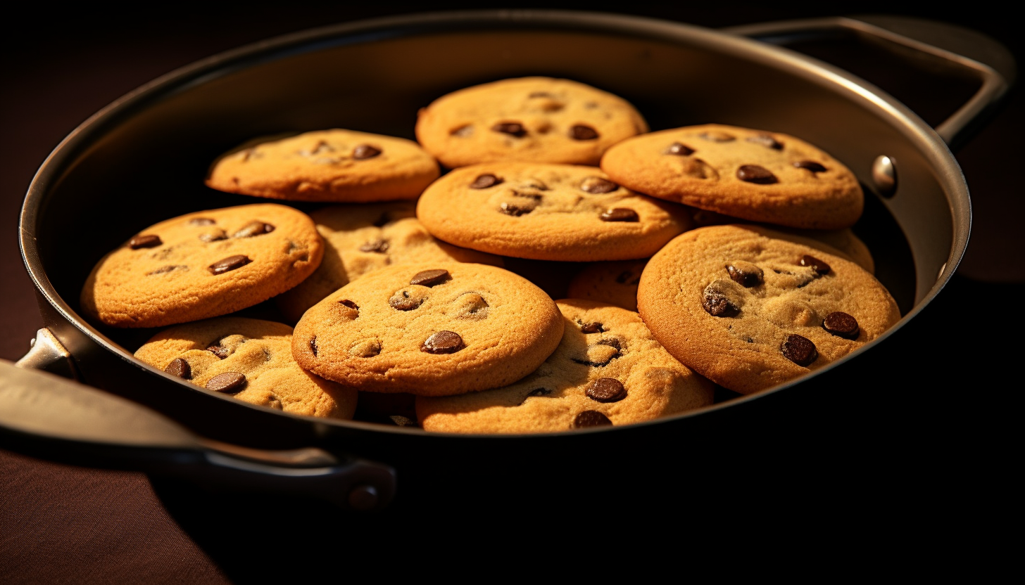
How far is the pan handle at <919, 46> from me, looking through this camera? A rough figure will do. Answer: 35 cm
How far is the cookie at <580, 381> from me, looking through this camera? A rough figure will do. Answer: 28 cm
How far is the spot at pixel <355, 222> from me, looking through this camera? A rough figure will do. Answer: 34 cm
